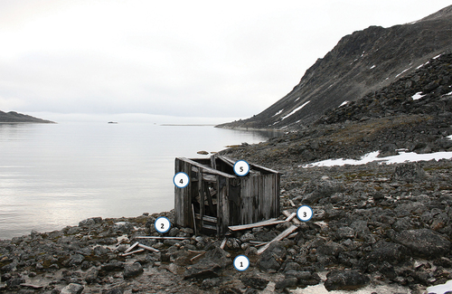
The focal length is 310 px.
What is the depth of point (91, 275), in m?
6.551
